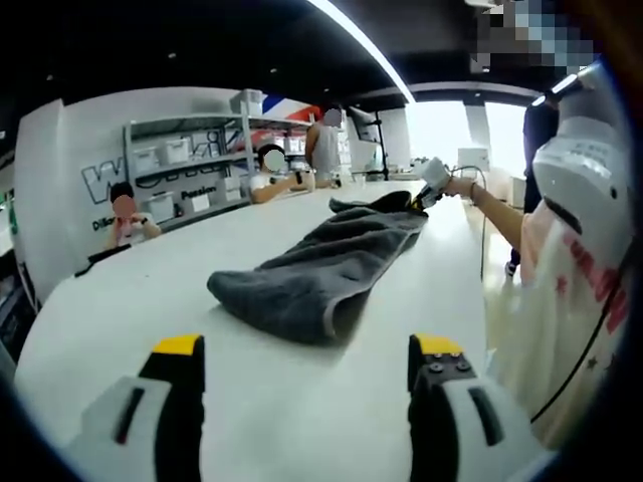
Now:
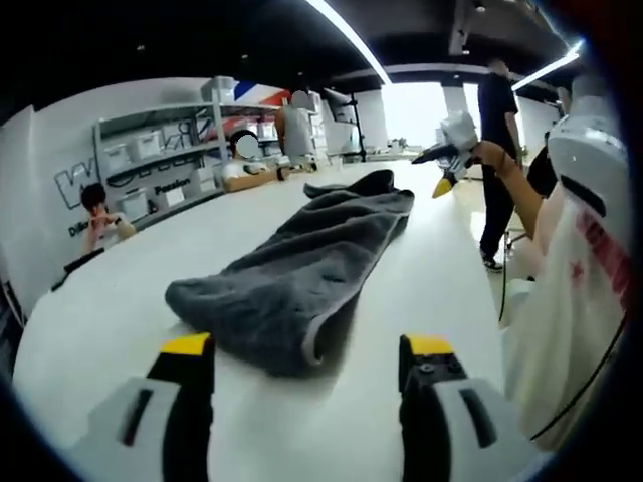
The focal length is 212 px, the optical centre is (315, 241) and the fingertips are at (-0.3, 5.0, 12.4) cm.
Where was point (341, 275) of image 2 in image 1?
[356, 275]
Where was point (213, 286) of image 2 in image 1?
[251, 277]
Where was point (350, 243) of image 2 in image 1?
[365, 252]
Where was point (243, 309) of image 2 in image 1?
[277, 293]
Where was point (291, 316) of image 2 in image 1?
[316, 296]
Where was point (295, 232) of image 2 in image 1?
[320, 240]
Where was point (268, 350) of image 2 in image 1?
[294, 324]
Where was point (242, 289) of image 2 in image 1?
[276, 279]
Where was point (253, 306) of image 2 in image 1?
[285, 291]
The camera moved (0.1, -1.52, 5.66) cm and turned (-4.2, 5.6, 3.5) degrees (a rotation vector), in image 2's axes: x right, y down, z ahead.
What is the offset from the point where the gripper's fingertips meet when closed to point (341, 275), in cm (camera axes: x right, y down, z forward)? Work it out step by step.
Same point in image 1: (356, 275)
Lens distortion: small
Without the rotation = (356, 275) rotated by (4.2, -5.6, -3.5) degrees = (336, 257)
Shift in y = 257 - 275 = -18 px
Pixels from centre = 257 - 241 = 16 px
Depth = (focal length * move down - pixels from centre * move ahead) / shift = (212 * (-1.52) - 16 * 5.66) / (-18) = (-322.24 - 90.56) / (-18) = -412.8 / (-18) = 22.9 cm
Right of the camera = (x - centre x) * depth / focal length = (341 - 315) * 22.9 / 212 = 2.8 cm
Down from the camera = (y - centre y) * depth / focal length = (275 - 241) * 22.9 / 212 = 3.7 cm
Offset = (right, down, depth) - fingertips = (2.8, 3.7, 22.9) - (-0.3, 5.0, 12.4) = (3.1, -1.3, 10.5) cm
Would closing now pinch that exact spot? no
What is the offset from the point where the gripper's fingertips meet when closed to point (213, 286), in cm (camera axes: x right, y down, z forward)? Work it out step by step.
Same point in image 1: (251, 277)
Lens distortion: too large to triangulate
Depth ~ 20.7 cm
Right of the camera ~ -11.1 cm
Down from the camera ~ 4.9 cm
Offset = (right, down, depth) - fingertips = (-11.1, 4.9, 20.7) - (-0.3, 5.0, 12.4) = (-10.8, -0.1, 8.3) cm
Would closing now pinch that exact spot? no
